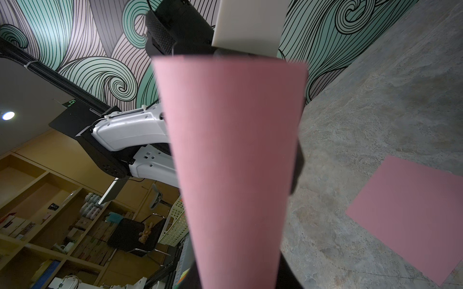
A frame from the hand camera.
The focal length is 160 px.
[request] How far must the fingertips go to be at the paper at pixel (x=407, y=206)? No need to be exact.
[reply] 27 centimetres in a straight line.
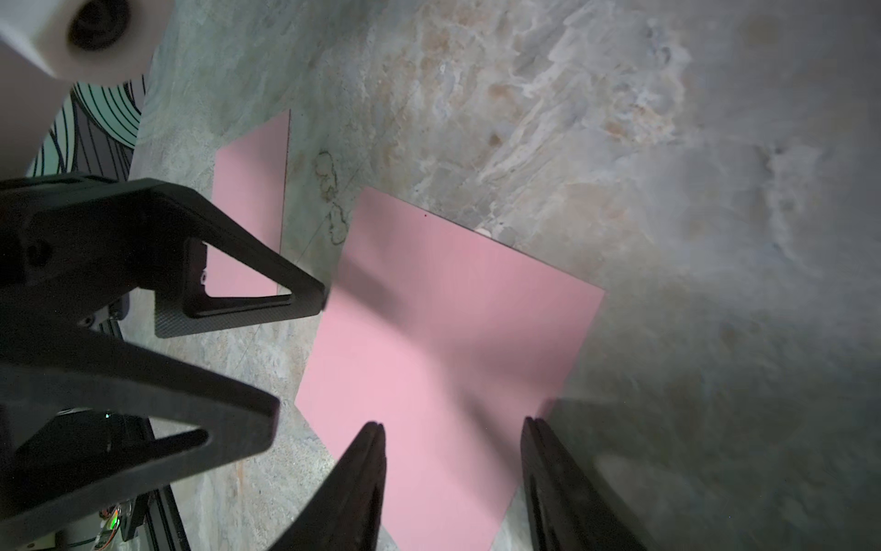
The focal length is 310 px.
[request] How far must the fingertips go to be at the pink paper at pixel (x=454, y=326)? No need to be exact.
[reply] 4 centimetres in a straight line.
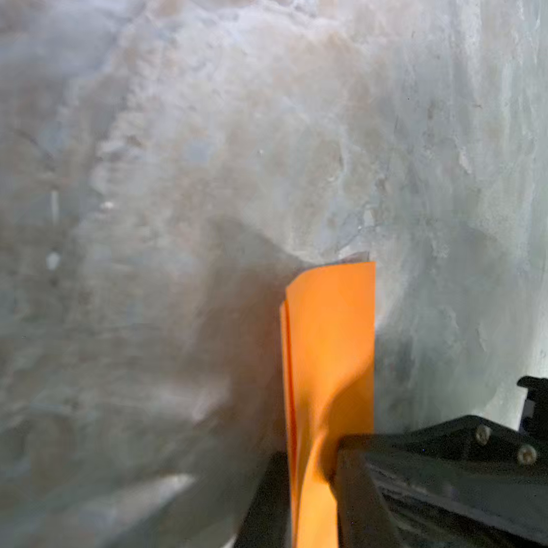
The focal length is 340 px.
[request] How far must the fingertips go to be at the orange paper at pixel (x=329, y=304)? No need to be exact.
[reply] 4 centimetres in a straight line.
